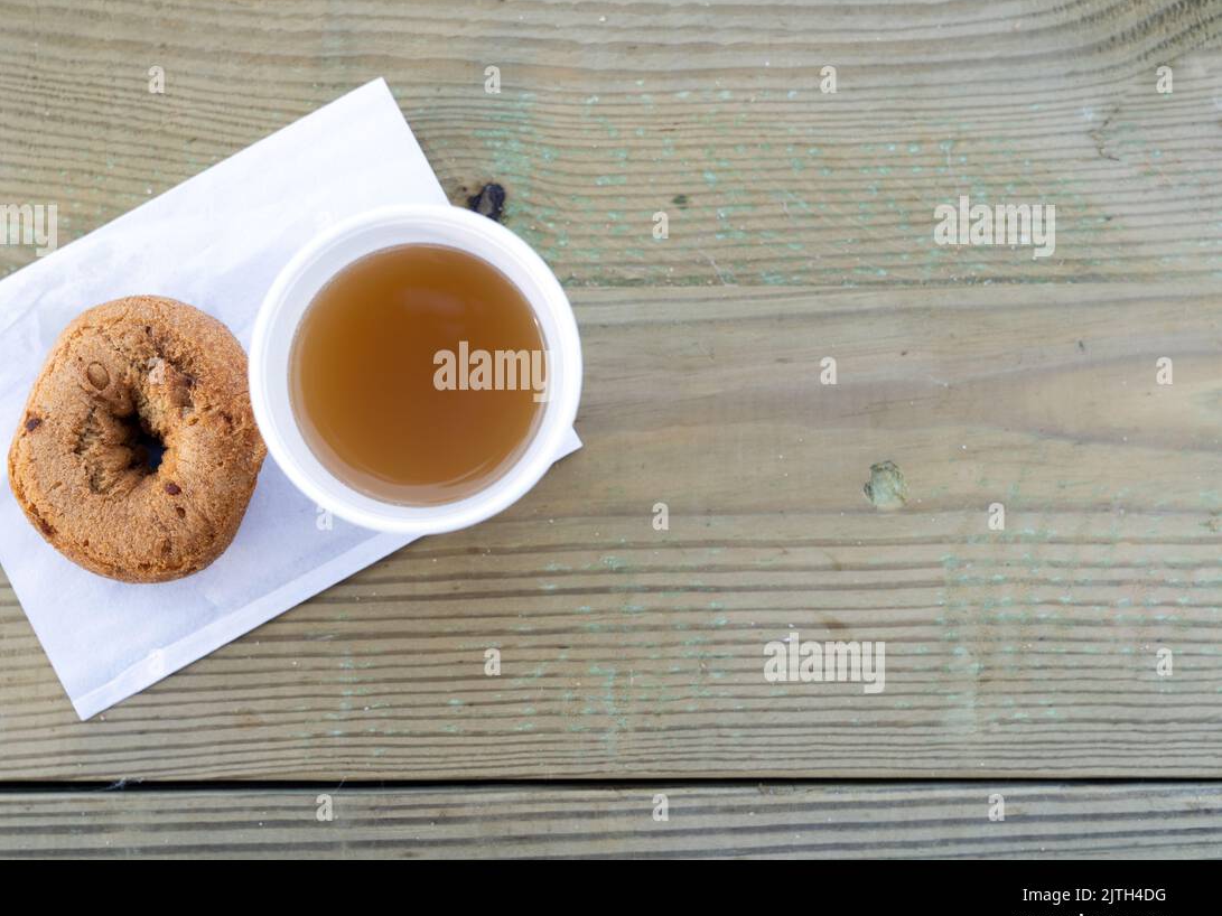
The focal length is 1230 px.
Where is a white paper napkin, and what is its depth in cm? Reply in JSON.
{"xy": [225, 282], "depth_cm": 37.0}
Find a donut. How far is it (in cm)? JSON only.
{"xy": [138, 441], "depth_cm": 35.8}
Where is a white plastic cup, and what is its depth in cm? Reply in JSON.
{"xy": [344, 255], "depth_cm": 31.5}
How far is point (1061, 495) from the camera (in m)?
0.377
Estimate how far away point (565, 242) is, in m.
0.376
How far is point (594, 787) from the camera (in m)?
0.378
